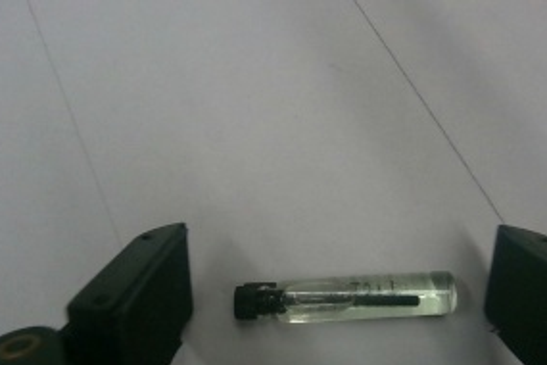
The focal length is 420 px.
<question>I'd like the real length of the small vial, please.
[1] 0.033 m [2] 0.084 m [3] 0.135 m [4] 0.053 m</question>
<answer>[4]</answer>
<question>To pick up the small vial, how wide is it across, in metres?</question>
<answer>0.011 m.</answer>
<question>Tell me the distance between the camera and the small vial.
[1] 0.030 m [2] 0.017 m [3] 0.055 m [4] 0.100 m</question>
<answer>[4]</answer>
